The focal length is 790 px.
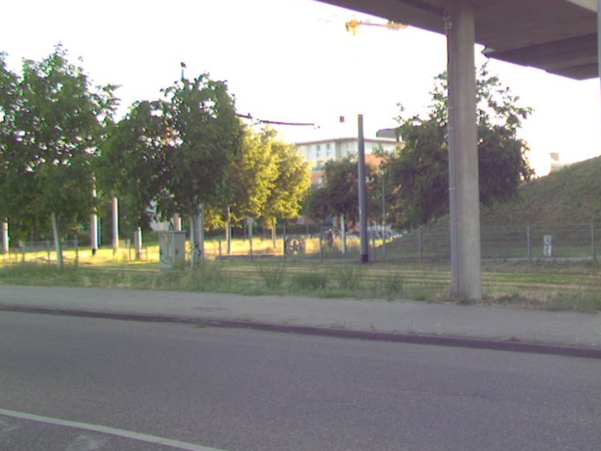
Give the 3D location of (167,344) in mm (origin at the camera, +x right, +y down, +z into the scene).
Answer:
(-1843, 1650, 11676)

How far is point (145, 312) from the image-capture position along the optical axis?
53.4ft

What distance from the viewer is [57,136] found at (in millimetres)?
27611

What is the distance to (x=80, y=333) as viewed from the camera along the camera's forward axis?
44.2ft

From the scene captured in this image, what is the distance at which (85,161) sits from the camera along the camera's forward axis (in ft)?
88.2

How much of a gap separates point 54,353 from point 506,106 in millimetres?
24688

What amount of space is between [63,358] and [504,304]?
25.2 feet

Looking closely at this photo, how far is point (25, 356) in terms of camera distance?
1061 centimetres

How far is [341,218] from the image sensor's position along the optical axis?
130 ft

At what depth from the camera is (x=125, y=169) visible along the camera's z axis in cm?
2435

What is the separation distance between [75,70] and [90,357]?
20844 millimetres

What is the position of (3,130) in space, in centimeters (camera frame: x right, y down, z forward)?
(-966, -307, 2790)

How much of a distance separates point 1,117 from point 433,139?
54.3ft

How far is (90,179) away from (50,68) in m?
4.15

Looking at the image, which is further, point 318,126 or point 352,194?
point 352,194

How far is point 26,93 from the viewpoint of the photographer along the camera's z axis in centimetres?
2763

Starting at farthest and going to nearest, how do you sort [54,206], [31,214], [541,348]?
[31,214], [54,206], [541,348]

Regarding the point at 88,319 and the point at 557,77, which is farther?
the point at 557,77

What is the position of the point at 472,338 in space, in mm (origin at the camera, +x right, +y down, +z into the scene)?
(2381, 1509, 10677)

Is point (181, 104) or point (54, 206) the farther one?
point (54, 206)

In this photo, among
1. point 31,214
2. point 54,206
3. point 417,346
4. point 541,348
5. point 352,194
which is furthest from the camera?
point 352,194

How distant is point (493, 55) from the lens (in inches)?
803

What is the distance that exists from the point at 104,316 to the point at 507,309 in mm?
7871
